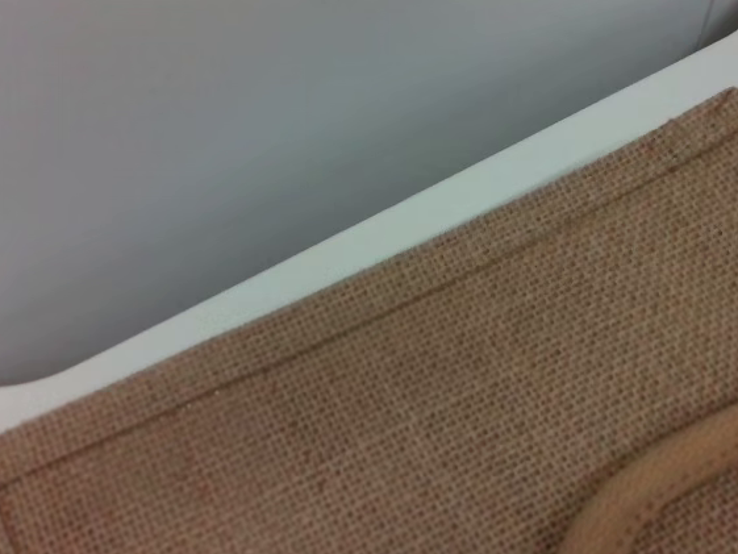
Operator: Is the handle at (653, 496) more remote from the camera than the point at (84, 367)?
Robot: no
